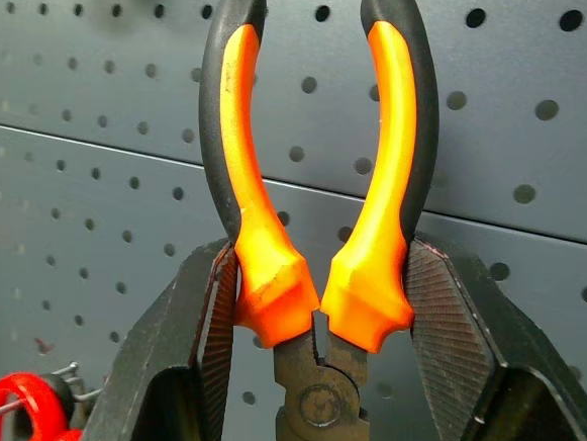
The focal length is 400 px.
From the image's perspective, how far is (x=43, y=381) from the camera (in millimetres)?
167

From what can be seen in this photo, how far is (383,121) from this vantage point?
0.089 metres

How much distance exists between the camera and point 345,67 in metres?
0.145

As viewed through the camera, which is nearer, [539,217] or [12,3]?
[539,217]

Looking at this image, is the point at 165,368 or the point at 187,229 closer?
the point at 165,368

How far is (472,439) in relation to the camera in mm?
67

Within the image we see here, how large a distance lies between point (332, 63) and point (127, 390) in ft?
0.418

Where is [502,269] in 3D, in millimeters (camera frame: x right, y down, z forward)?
(67, 16, 130)

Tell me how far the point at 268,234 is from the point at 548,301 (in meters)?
0.097

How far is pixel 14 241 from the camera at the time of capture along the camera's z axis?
211 mm

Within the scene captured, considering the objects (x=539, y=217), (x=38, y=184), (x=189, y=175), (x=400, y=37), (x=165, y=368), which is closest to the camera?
(x=165, y=368)

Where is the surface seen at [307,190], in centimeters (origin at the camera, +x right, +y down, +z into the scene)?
(0.5, -1.1, 15.0)

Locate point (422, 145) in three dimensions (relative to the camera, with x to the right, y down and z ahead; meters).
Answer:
(0.027, -0.016, 0.085)

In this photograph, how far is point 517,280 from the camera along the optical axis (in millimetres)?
128

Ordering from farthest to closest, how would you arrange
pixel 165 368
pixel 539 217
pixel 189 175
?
pixel 189 175 → pixel 539 217 → pixel 165 368

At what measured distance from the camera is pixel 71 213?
0.194m

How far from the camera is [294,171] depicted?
0.498 feet

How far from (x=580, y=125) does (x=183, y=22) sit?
0.492ft

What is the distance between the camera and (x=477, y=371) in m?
0.064

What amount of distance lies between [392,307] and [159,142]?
0.129m

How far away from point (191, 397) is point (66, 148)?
0.570 feet

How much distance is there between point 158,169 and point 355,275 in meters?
0.120

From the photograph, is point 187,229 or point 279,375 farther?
point 187,229
